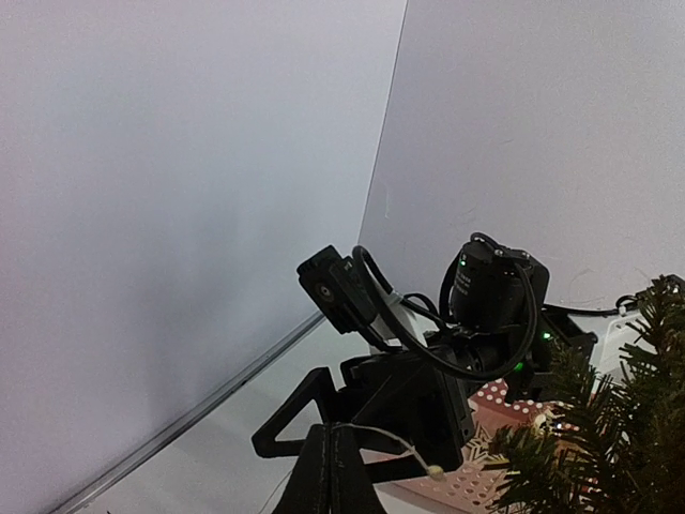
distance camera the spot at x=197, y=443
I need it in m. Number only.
0.345

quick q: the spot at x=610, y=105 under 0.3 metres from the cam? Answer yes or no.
no

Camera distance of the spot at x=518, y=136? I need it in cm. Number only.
59.1

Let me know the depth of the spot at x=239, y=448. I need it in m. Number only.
0.354

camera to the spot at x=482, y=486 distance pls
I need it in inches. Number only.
12.6

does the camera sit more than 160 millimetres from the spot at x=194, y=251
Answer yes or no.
yes

